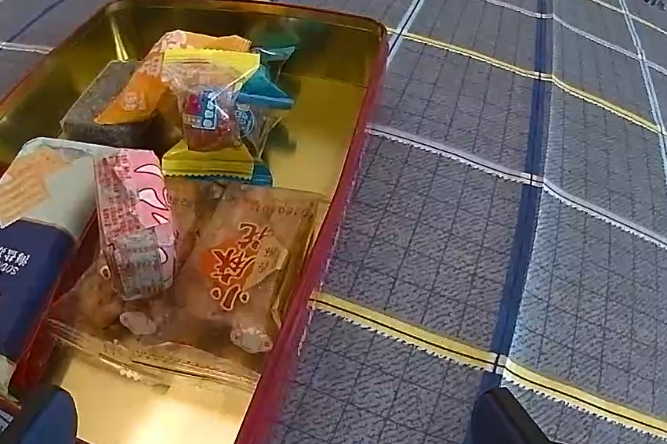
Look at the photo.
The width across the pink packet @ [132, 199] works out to 2.5 cm.
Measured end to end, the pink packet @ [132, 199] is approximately 5.6 cm.
